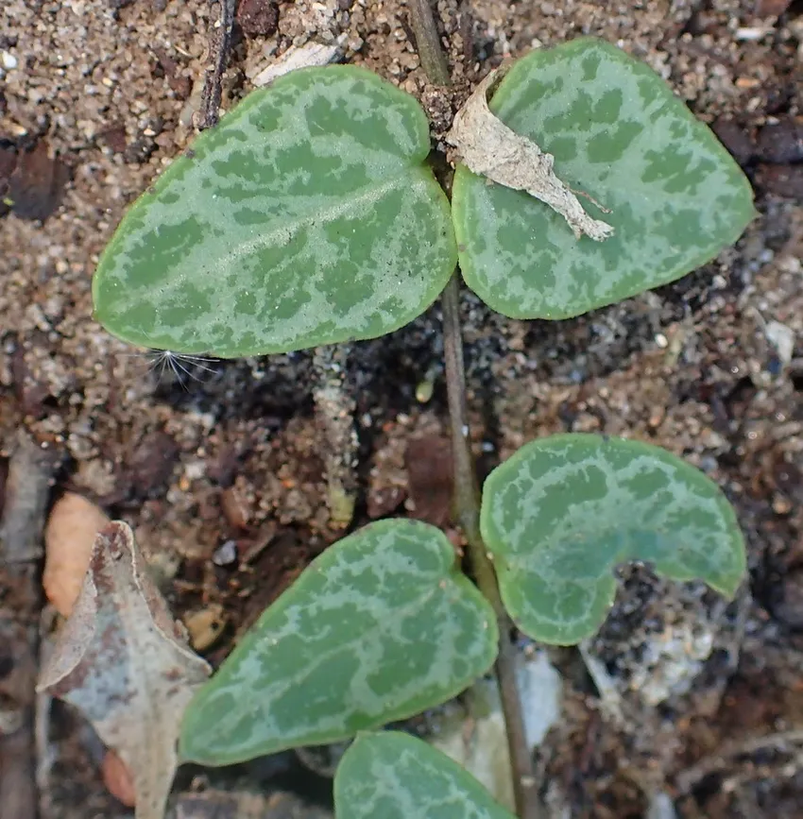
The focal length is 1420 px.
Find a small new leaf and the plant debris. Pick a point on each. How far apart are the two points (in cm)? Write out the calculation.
Small new leaf: at (601, 529), depth ≈ 7.8 cm
Plant debris: at (516, 161), depth ≈ 7.4 cm
Offset across the image ≈ 2.0 cm
Depth offset = 7.8 − 7.4 = 0.4 cm
Distance = √(offset across the image² + depth offset²) = √(2.0² + 0.4²) = 2.0 cm
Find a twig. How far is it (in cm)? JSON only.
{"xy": [335, 431], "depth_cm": 8.2}
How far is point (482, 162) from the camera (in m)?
0.075
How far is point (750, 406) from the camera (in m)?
0.082
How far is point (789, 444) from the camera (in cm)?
8.2
